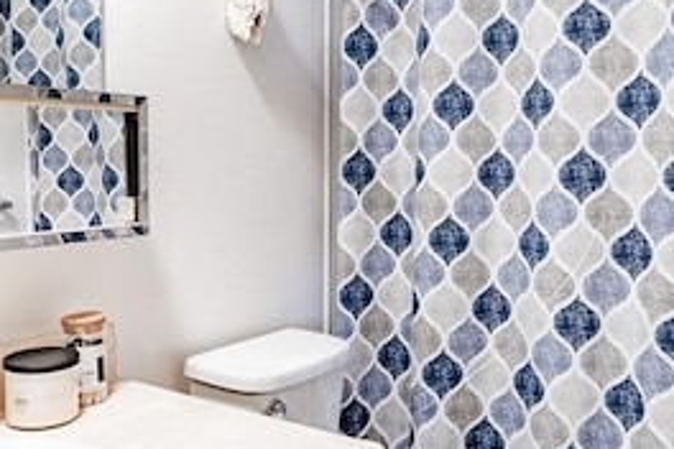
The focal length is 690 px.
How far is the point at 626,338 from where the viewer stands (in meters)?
1.43

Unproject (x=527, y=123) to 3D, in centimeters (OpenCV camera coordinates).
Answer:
(40, -22, 150)

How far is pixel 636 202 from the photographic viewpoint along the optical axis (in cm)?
140

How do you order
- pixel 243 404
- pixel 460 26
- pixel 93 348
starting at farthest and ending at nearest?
1. pixel 460 26
2. pixel 243 404
3. pixel 93 348

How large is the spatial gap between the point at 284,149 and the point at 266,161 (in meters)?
0.08

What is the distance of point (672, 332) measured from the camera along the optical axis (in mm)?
1391

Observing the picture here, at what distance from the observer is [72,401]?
3.32 ft

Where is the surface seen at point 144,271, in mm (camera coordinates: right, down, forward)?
(-365, 86, 1295)

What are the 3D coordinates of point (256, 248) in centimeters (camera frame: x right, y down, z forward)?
(-19, 5, 159)

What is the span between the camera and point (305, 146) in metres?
1.74

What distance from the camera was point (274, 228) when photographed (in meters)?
1.64

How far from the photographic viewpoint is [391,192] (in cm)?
168

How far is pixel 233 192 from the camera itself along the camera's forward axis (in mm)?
1506

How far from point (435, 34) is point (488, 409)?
0.86 m

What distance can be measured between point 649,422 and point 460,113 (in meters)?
0.74

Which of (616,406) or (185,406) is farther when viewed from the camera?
(616,406)

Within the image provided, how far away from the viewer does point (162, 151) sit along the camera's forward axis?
1.32 metres

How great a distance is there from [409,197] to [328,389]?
0.48m

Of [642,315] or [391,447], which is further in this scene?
[391,447]

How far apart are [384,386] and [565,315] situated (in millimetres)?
492

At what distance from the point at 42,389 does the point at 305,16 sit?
3.62 ft

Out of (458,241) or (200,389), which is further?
(458,241)

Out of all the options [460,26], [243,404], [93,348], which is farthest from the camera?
[460,26]
